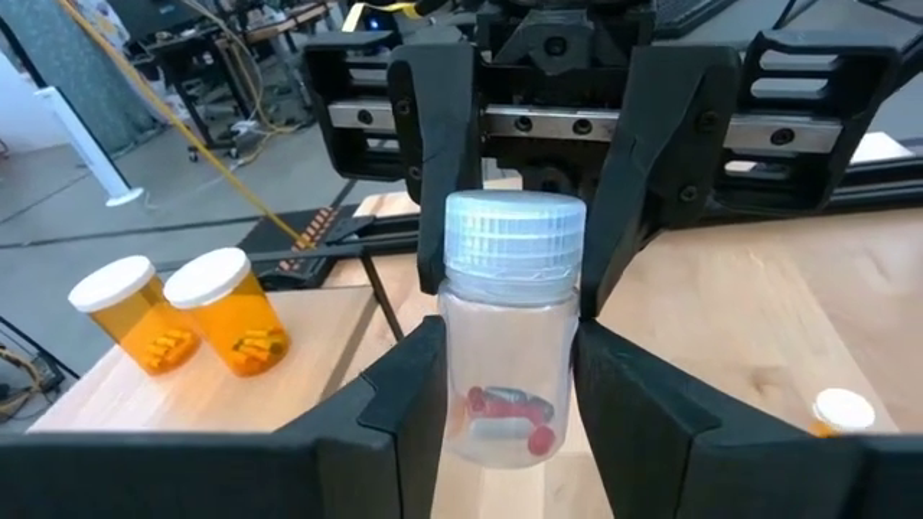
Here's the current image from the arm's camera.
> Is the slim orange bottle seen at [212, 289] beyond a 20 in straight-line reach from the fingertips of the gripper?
nope
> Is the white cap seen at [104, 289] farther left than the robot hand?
yep
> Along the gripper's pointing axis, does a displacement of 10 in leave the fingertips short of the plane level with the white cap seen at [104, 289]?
nope
